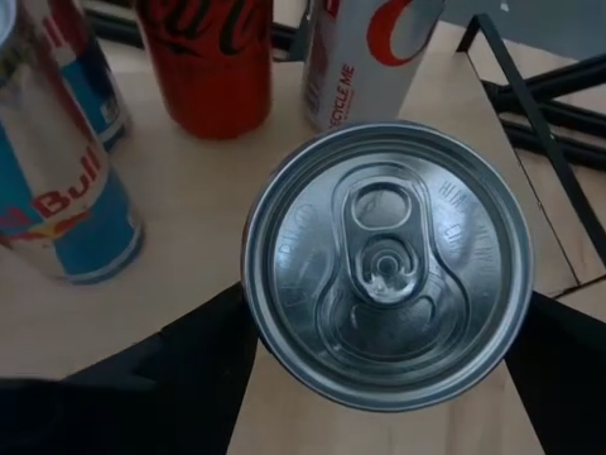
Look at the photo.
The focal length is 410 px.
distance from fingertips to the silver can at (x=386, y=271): 3.0 cm
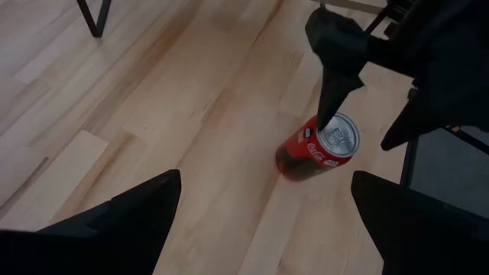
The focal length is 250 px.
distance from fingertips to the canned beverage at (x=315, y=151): 17.8 cm
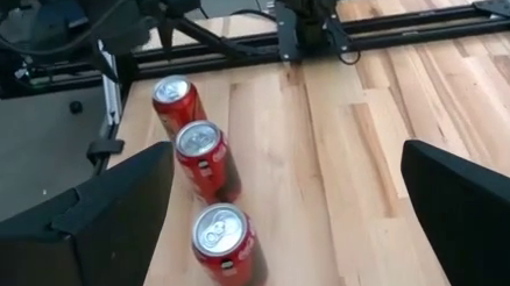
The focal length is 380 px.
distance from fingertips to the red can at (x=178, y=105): 42.2 cm
